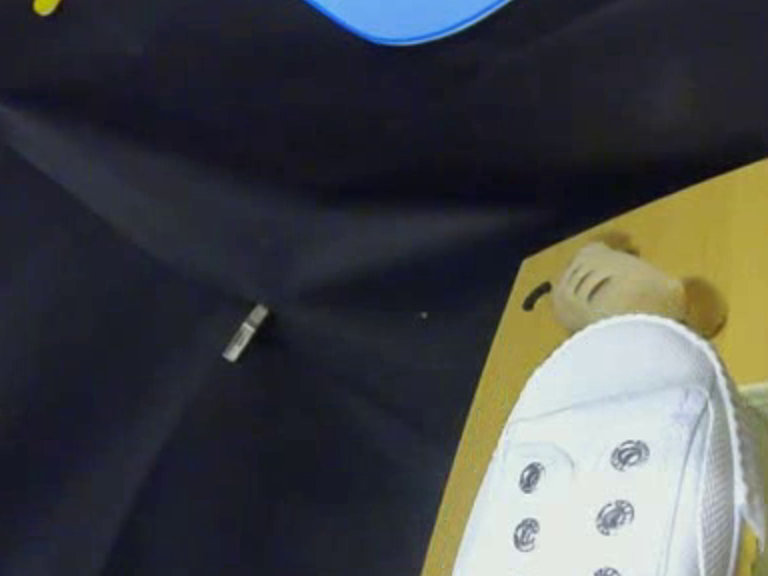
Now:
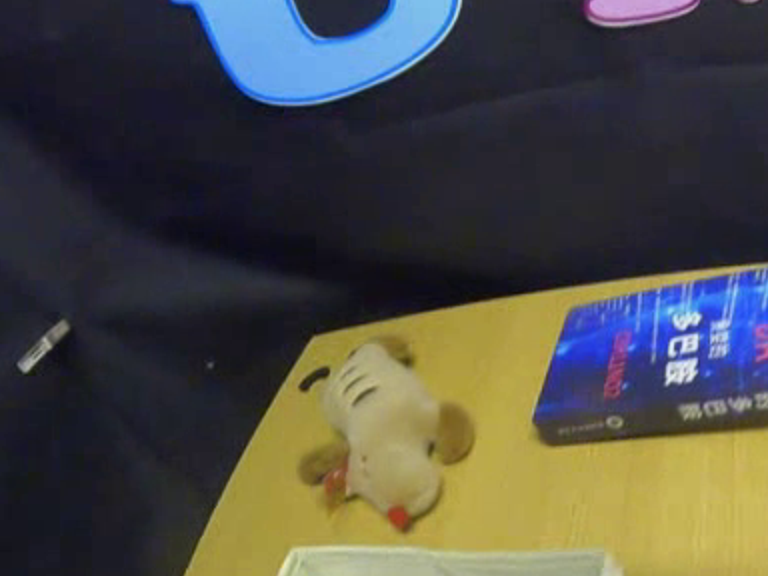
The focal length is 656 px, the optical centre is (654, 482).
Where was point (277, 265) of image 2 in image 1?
[465, 201]
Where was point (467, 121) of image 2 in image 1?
[618, 12]
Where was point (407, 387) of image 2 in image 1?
[641, 272]
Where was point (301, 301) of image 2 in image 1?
[500, 231]
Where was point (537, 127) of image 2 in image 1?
[693, 3]
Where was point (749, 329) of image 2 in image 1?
out of view
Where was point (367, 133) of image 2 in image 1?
[521, 48]
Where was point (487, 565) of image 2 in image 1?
out of view
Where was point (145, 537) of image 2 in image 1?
[391, 492]
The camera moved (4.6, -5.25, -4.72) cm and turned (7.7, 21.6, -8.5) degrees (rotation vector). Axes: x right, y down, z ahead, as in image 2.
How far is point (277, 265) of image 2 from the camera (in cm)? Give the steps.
In image 1: (465, 201)
Lens distortion: too large to triangulate
Depth by eye ≈ 77.2 cm
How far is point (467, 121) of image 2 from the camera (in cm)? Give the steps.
In image 1: (618, 12)
Lens distortion: too large to triangulate
Depth by eye ≈ 61.3 cm
